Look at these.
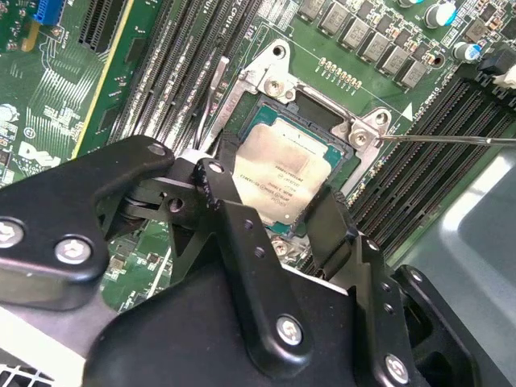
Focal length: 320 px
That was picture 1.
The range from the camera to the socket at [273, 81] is 5.4 in.
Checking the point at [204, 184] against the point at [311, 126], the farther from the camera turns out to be the point at [311, 126].
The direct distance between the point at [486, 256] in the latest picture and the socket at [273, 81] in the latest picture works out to 4.9 in.
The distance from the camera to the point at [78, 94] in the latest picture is 5.6 in.
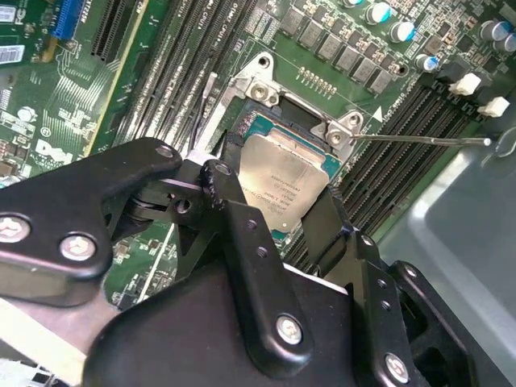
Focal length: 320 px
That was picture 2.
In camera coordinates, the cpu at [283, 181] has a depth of 5.8 in.
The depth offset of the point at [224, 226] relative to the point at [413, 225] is -4.1 in.
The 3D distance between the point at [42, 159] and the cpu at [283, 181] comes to 5.3 in.
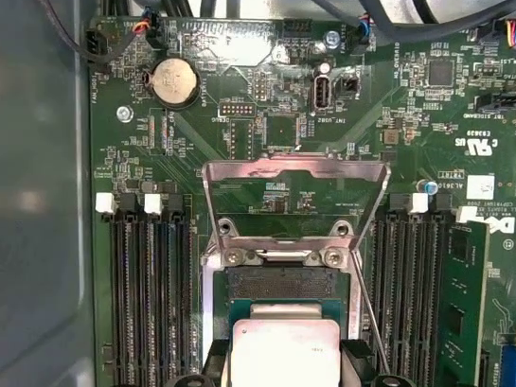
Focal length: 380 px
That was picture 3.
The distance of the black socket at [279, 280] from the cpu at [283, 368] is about 1.6 in.
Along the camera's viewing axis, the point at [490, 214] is 7.1 in out.
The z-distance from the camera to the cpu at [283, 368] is 5.6 in.
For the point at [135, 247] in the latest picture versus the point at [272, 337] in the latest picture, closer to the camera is the point at [272, 337] in the latest picture.
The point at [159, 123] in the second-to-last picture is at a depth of 6.5 in.
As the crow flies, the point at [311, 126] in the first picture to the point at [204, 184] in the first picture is 2.6 in.
